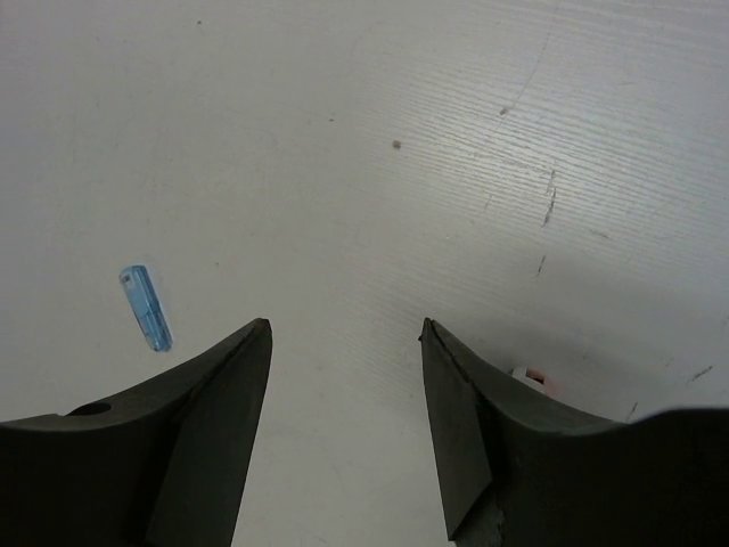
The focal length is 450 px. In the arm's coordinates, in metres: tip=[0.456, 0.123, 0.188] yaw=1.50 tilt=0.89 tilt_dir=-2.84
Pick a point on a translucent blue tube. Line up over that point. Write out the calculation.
Translucent blue tube: at (134, 279)
Spot straight below the gripper: (457, 288)
Gap right in the image ≈ -0.299 m
Gap up in the image ≈ -0.005 m (measured in the arm's xy plane; from this camera angle, the point appears above the landing spot)
Image right, in the arm's axes = (cos(yaw), sin(yaw)) = (cos(1.50), sin(1.50)) = (0.071, 0.997)
Image up, in the arm's axes = (-sin(yaw), cos(yaw)) = (-0.997, 0.071)
Move = gap right × image right + gap up × image up = -0.299 × (0.071, 0.997) + (-0.005) × (-0.997, 0.071) = (-0.016, -0.298) m
Target = tip + move = (0.456, 0.123) + (-0.016, -0.298) = (0.440, -0.175) m
Distance to move = √((-0.016)² + (-0.298)²) = 0.298 m
Lined up before moving (within 0.02 m)? 0.298 ≥ 0.02, so no
